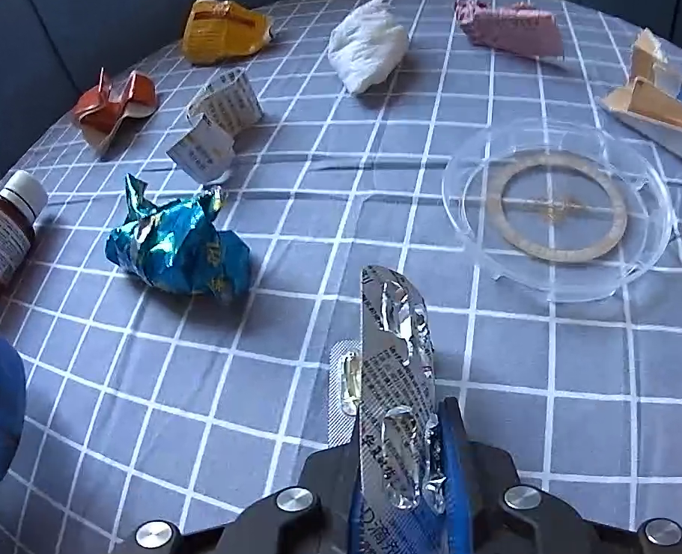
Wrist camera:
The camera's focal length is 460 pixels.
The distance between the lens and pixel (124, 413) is 16 cm.
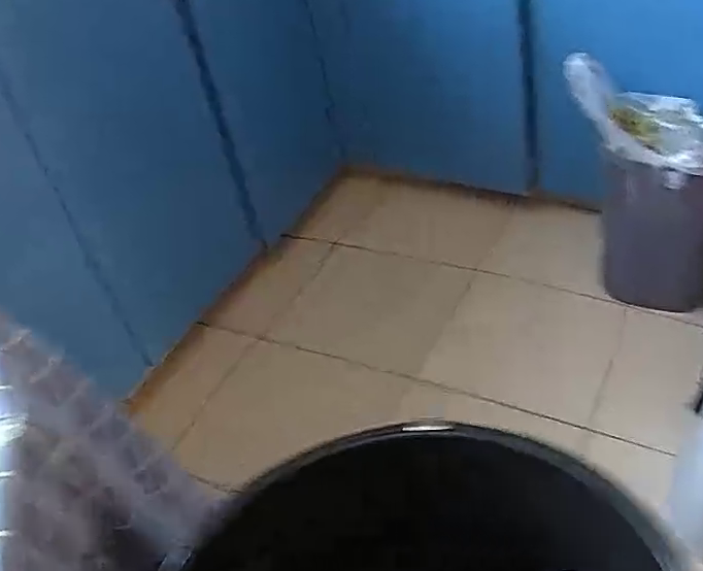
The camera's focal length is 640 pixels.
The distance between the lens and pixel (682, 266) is 98 cm.
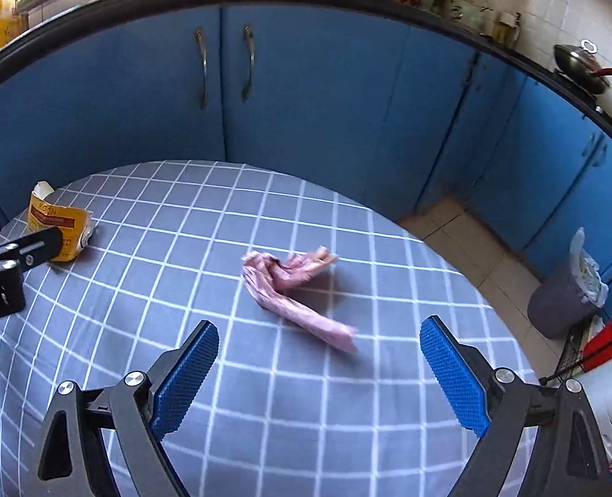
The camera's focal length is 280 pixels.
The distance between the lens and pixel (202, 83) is 30 cm.
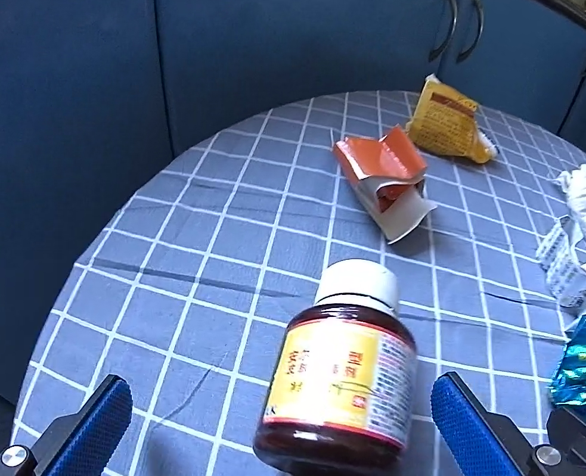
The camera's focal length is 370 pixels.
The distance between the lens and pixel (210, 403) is 12 cm.
